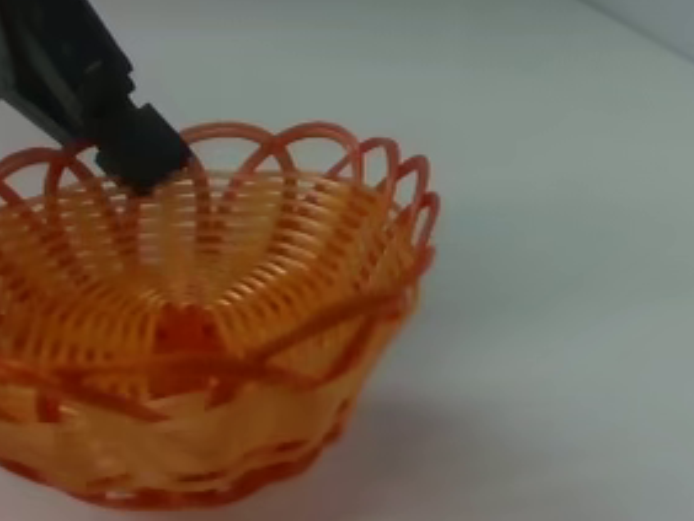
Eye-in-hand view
Give a pixel on the basket, and its distance along the optical axis in m.
(161, 320), 0.412 meters
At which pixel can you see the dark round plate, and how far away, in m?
I can't tell, because I don't see any dark round plate.
